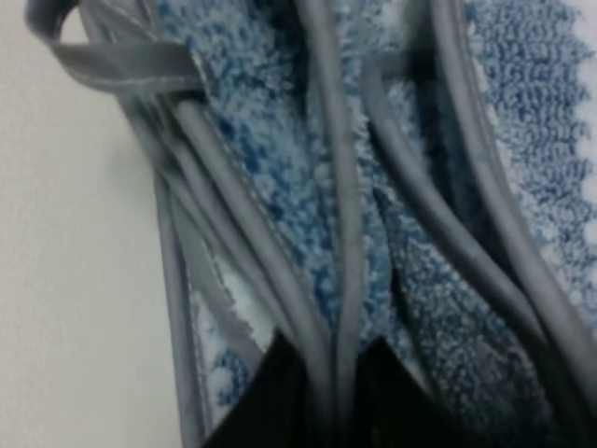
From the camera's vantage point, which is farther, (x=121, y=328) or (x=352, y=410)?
(x=121, y=328)

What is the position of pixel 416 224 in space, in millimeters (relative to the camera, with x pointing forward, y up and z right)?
(118, 1, 23)

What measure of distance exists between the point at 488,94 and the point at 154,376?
3.90 inches

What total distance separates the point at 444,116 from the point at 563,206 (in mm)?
33

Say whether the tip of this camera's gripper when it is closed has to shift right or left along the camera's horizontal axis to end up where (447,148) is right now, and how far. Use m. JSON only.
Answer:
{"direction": "right", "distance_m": 0.027}

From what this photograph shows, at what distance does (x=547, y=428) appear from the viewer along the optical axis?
11.5 cm

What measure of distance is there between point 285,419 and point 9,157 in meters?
0.088

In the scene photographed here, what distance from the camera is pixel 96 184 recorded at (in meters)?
0.136

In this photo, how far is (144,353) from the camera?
0.437ft

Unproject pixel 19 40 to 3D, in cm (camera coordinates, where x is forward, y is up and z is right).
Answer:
(13.4, 4.4, -6.7)

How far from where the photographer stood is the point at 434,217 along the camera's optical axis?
0.116 metres

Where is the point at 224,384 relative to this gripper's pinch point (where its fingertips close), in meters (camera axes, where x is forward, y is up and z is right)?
(0.005, -0.006, -0.022)

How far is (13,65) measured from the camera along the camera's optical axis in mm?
132

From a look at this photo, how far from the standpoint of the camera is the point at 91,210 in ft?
0.441

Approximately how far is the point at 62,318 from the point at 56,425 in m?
0.023

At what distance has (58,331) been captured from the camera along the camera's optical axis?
0.126m

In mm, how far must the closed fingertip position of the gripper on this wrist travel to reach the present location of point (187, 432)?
35

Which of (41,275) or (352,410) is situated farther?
(41,275)

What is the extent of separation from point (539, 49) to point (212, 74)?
0.072 meters

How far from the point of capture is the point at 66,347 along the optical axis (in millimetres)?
127

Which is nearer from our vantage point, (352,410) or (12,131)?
(352,410)

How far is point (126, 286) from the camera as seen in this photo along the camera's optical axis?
134mm

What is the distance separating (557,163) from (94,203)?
4.16 inches

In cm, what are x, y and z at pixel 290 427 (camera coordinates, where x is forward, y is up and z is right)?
(8.6, -3.0, -0.2)
